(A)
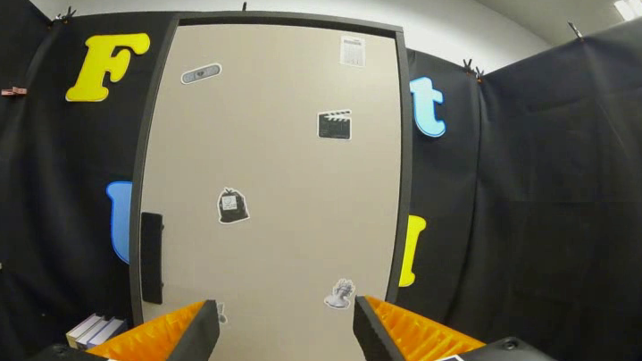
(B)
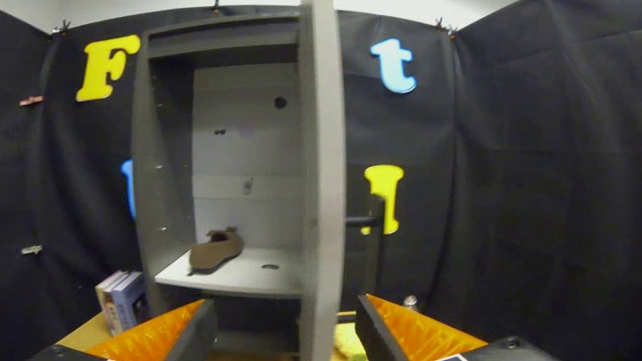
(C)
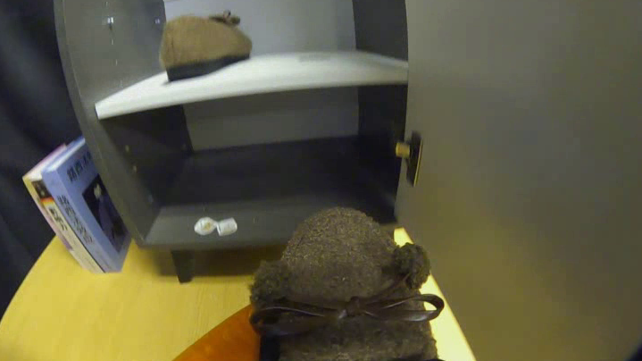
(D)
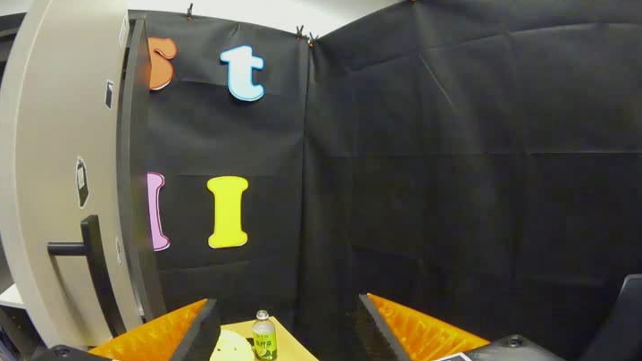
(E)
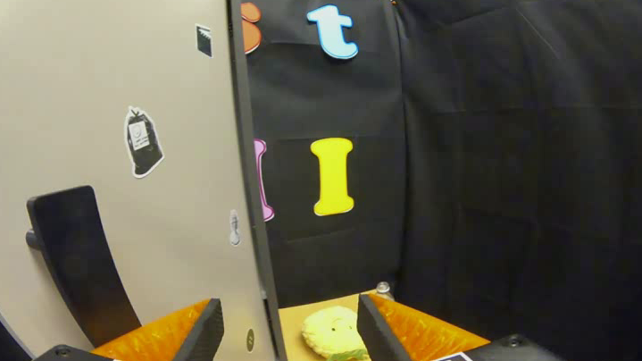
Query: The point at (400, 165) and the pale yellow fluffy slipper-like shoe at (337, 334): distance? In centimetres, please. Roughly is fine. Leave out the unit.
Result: 80
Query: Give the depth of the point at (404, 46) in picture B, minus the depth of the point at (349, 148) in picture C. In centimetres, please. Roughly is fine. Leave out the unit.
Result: 60
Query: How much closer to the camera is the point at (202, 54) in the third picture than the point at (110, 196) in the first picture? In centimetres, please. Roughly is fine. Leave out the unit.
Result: 43
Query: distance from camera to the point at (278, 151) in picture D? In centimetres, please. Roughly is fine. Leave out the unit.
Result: 120
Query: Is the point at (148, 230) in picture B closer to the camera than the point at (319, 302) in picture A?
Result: no
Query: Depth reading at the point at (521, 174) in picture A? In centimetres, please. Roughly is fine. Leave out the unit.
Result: 89
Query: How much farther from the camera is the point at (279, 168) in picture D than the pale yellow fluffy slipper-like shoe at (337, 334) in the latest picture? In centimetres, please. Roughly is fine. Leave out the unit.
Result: 61
